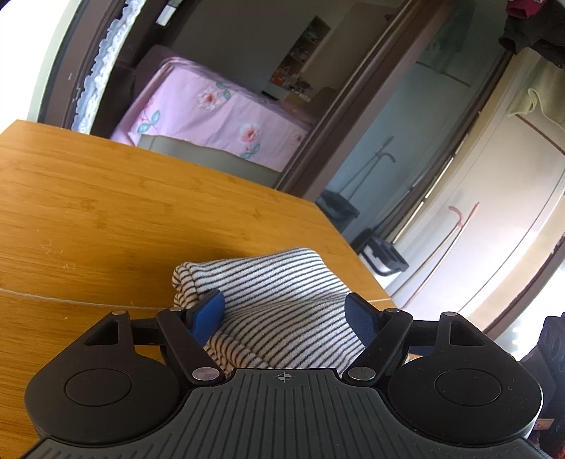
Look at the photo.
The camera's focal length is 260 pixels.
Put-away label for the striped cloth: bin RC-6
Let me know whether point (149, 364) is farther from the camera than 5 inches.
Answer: no
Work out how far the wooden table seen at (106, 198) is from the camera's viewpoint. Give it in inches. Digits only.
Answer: 8.4
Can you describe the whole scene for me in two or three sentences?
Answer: A black two-fingered gripper reaches toward a striped black and white cloth lying on a shiny orange-brown wooden table. Behind it, a doorway opens onto another area where a pink flowered cloth is draped over something. To the right, long-handled dustpans or similar cleaning tools stand near a pale wall, and some fabric hangs at the upper right.
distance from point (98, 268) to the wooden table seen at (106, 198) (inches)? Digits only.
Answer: 3.5
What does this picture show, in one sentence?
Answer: A black gripper is close to a bunched-up black and white striped cloth on an orange-brown wooden surface, with a room tilted in the background.
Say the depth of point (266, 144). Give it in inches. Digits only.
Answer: 55.3
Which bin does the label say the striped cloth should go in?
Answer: The striped cloth should go in bin RC-6.
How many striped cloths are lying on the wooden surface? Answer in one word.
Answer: One
